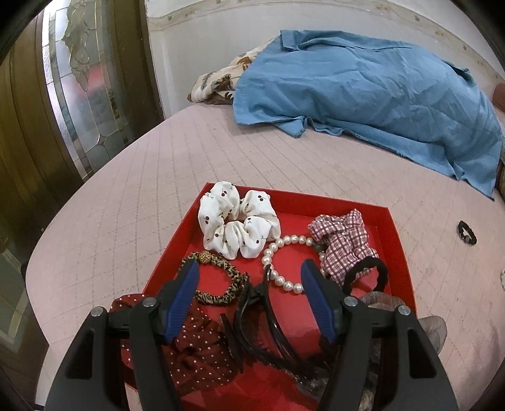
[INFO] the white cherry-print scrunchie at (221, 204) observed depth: 0.198 m
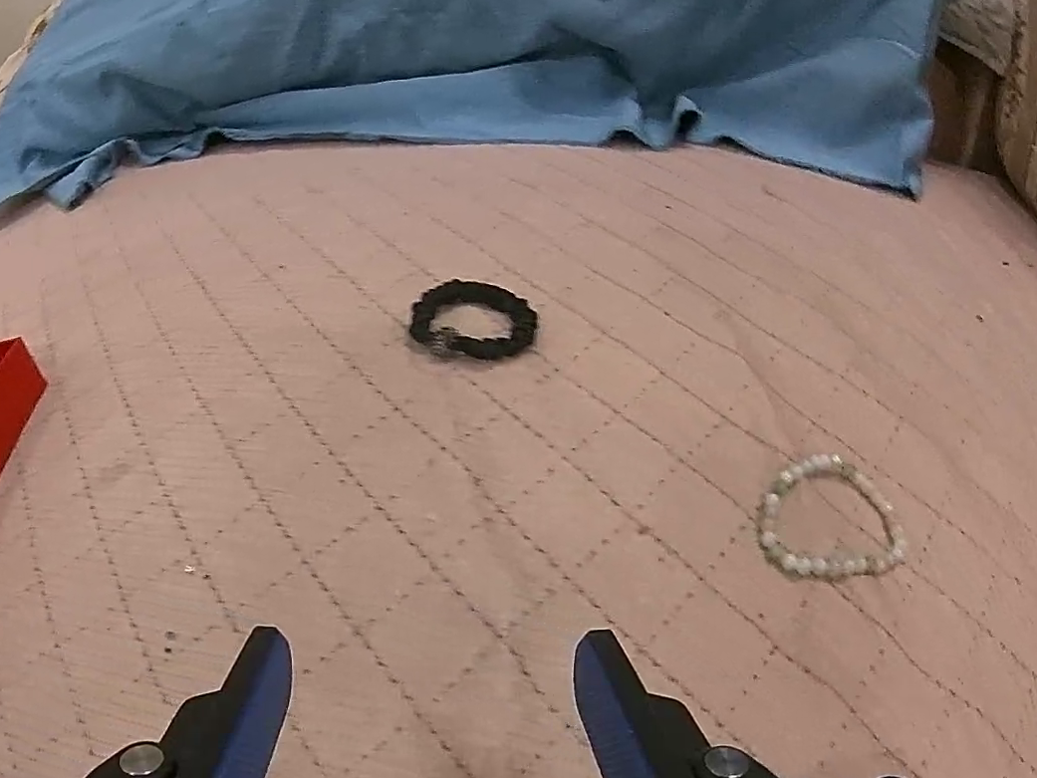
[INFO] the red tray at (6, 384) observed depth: 0.261 m
